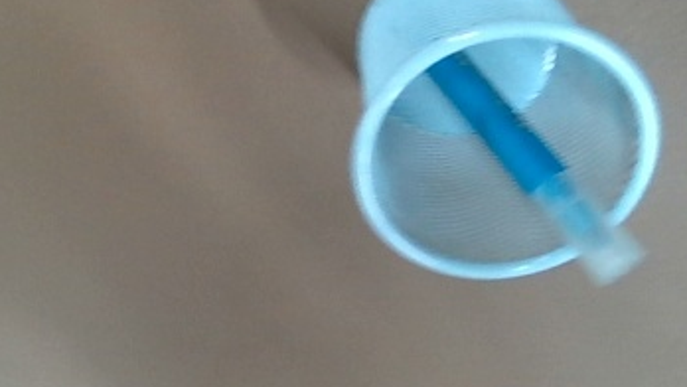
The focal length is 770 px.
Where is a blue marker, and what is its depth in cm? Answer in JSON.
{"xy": [508, 151], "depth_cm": 24.8}
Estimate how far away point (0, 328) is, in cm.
41.6
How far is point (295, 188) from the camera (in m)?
0.355
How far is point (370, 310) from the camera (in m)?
0.390
